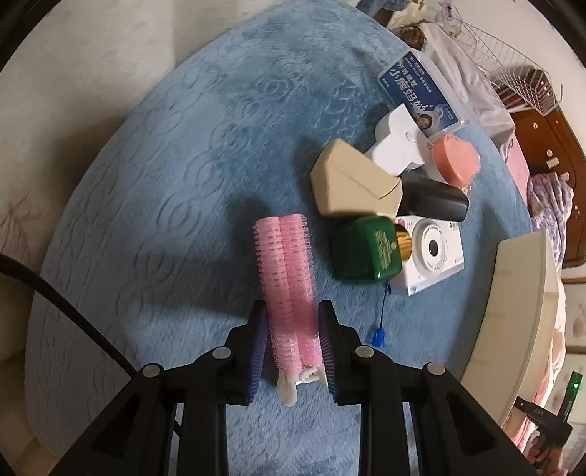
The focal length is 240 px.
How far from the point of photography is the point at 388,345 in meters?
0.158

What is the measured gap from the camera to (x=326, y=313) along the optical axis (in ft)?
0.333

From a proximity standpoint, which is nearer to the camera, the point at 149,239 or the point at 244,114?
the point at 149,239

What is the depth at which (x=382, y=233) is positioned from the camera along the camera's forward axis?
0.125 meters

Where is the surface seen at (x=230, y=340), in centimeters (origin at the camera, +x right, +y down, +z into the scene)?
(-2.4, 3.9, 8.2)

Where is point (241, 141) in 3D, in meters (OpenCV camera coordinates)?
(-0.033, -0.061, 0.138)

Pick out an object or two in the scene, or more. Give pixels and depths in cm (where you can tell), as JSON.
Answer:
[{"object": "beige box", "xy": [351, 184], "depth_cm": 13.3}, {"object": "pink lid", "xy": [455, 161], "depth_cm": 15.5}, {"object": "blue mat", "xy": [156, 183], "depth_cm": 11.8}, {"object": "blue-labelled box", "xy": [418, 92], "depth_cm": 16.7}, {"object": "black case", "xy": [433, 200], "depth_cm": 14.4}, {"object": "wire basket", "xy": [510, 79]}]

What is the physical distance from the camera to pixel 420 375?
63mm

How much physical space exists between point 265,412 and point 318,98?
23.0 cm

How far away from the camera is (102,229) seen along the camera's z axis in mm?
104

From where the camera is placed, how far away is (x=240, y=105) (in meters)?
0.141

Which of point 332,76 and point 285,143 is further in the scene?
point 332,76

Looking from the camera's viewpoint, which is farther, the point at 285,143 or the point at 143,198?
the point at 285,143

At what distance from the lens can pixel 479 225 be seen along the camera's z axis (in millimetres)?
227

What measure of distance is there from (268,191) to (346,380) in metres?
0.111

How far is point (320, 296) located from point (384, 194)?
0.249 ft

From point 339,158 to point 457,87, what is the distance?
773mm

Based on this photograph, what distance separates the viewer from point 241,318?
126 mm
